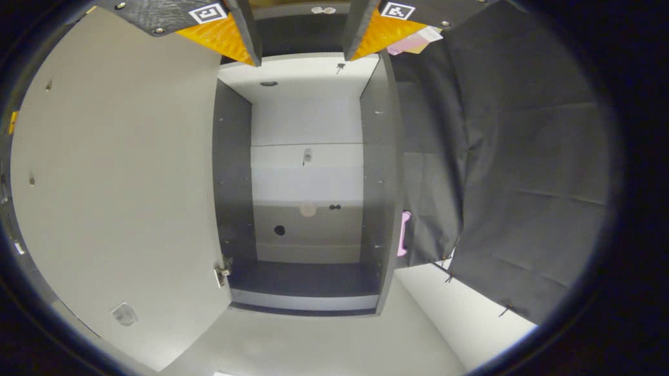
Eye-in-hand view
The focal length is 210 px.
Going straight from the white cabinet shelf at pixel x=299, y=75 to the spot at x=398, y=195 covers 37 centimeters.
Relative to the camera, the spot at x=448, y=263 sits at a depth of 123 centimeters.
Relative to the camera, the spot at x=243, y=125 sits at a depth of 53 centimeters.
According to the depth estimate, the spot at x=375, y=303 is 42 centimeters from the camera.
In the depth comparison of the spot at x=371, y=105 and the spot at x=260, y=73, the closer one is the spot at x=260, y=73.
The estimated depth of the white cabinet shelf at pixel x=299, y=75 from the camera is 41 centimeters.
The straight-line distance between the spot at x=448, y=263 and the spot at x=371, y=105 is 135 centimeters.
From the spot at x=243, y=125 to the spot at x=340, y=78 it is 31 centimeters.
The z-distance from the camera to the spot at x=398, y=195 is 35 centimeters.
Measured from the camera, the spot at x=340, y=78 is 44 centimeters away.
